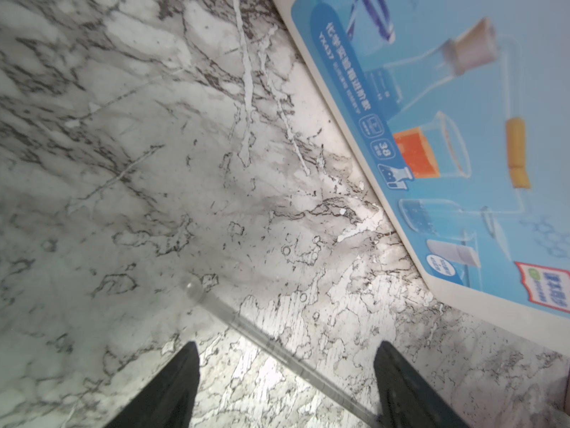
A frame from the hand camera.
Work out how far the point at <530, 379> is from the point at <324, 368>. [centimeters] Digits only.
35.3

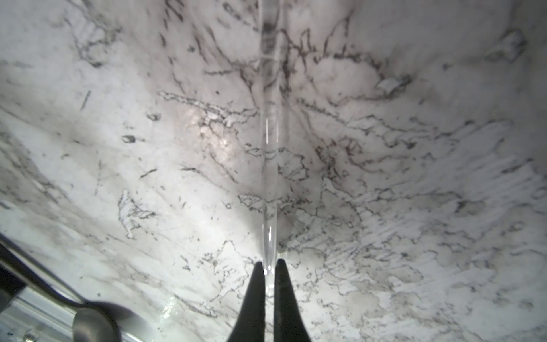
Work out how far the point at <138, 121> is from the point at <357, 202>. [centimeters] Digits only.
9.8

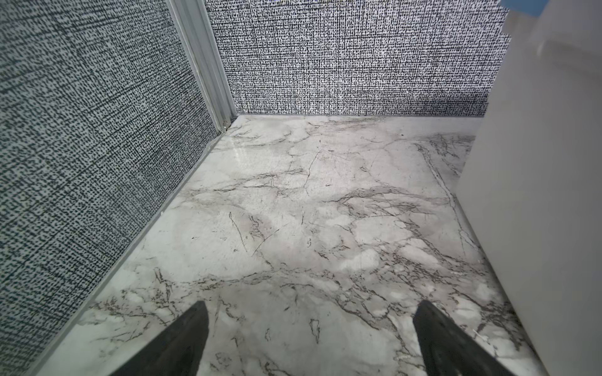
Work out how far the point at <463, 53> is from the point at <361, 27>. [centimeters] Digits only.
17.7

